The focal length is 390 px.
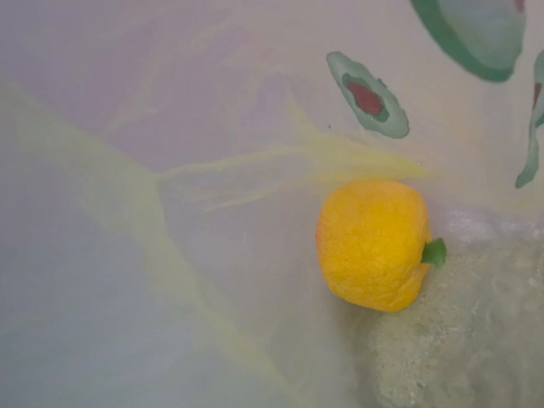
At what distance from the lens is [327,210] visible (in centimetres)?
19.5

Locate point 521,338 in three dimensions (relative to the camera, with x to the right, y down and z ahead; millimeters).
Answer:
(124, 63, 165)

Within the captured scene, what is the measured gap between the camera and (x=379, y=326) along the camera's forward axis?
0.685 feet

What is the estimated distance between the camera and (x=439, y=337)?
186mm

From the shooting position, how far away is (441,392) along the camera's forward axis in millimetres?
167

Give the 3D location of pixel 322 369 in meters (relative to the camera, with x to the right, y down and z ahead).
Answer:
(0.028, 0.086, 0.207)

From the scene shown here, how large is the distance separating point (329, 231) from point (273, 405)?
0.314 feet

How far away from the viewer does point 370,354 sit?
200 mm

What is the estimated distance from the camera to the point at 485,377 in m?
0.162

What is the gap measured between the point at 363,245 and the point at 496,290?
85mm

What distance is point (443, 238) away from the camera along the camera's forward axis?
0.749 feet

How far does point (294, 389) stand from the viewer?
20.8 centimetres

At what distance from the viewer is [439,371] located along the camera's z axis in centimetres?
17.5

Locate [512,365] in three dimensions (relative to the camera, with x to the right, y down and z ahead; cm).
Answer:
(11.5, 7.3, 15.9)
